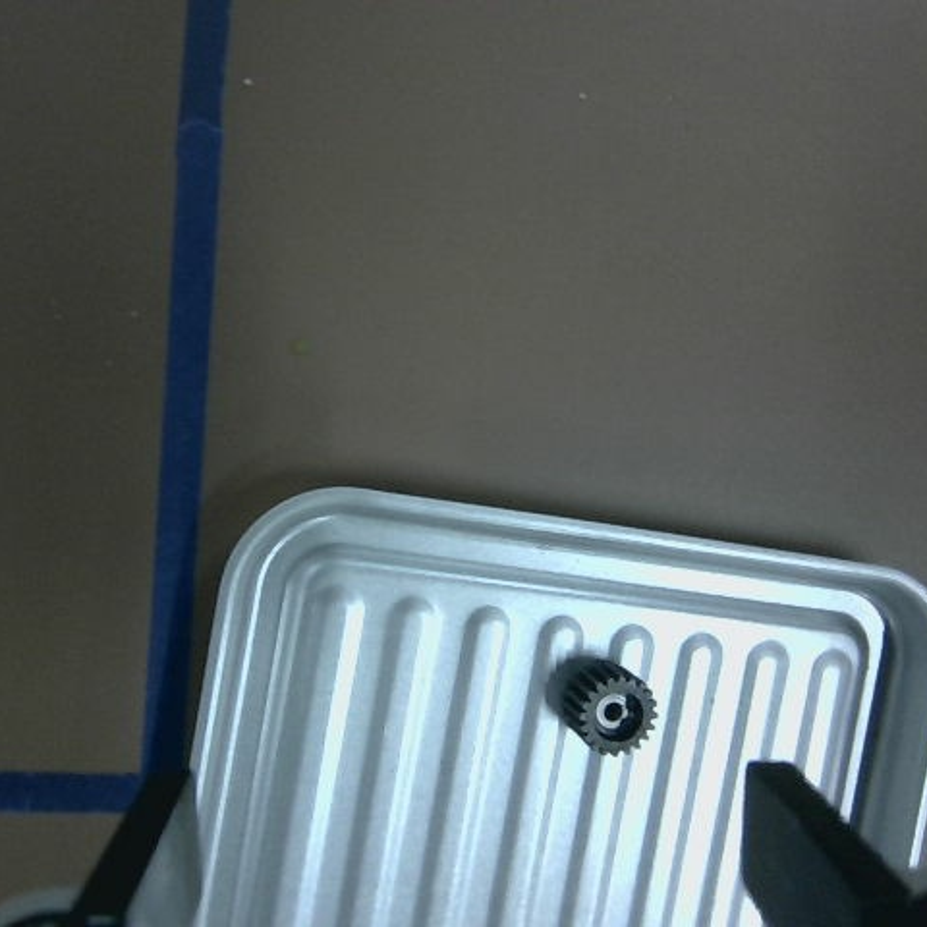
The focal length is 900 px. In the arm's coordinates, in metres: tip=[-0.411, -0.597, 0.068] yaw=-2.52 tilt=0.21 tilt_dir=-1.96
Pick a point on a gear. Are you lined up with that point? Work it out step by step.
Gear: pixel (607, 700)
Spot straight below the gripper: (397, 692)
Offset right in the picture ~ 0.052 m
Offset up in the picture ~ -0.003 m
Picture right, in the arm's axes = (cos(yaw), sin(yaw)) = (cos(-2.52), sin(-2.52)) = (-0.813, -0.582)
Picture up, in the arm's axes = (-sin(yaw), cos(yaw)) = (0.582, -0.813)
Move = offset right * picture right + offset up * picture up = 0.052 * (-0.813, -0.582) + (-0.003) * (0.582, -0.813) = (-0.044, -0.028) m
Goal = tip + move = (-0.411, -0.597) + (-0.044, -0.028) = (-0.455, -0.625) m
Length of the move = sqrt((-0.044)**2 + (-0.028)**2) = 0.052 m
Lined up (within 0.02 m)? 0.052 >= 0.02, so no
